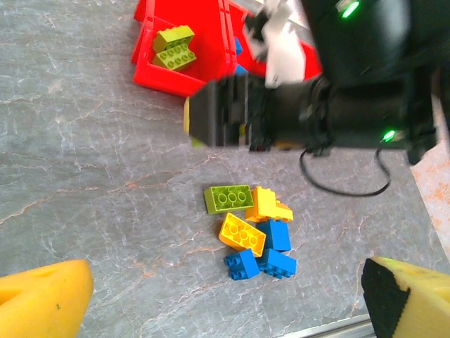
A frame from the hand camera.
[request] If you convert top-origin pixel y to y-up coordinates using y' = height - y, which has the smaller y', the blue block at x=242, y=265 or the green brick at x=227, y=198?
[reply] the blue block
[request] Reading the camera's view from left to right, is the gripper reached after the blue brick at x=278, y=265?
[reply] no
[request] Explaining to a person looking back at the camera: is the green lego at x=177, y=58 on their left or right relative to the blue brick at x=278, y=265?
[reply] right
